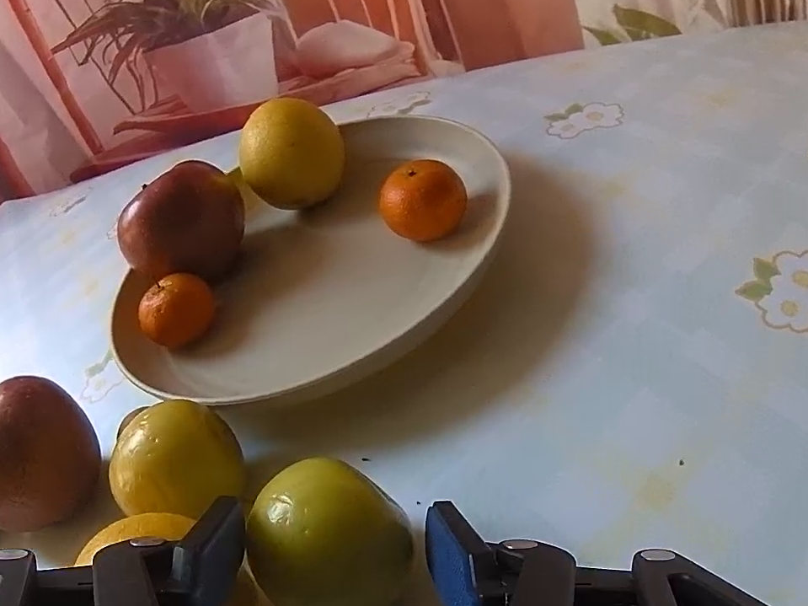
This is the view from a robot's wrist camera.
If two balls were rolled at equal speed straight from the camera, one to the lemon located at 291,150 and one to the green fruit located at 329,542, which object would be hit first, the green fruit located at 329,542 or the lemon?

The green fruit

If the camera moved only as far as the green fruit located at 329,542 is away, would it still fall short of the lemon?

Yes

